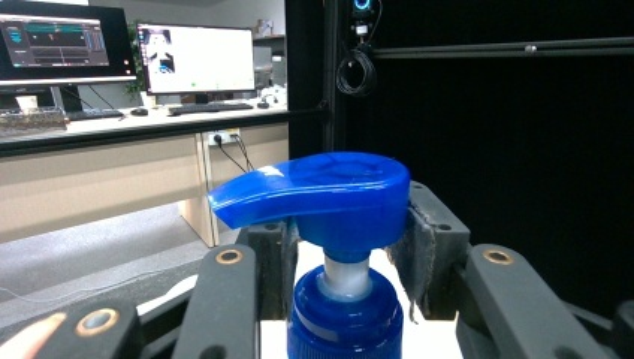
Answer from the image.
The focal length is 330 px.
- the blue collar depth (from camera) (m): 0.09
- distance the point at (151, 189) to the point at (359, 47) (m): 1.16
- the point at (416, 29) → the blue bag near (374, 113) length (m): Blue bag not visible.
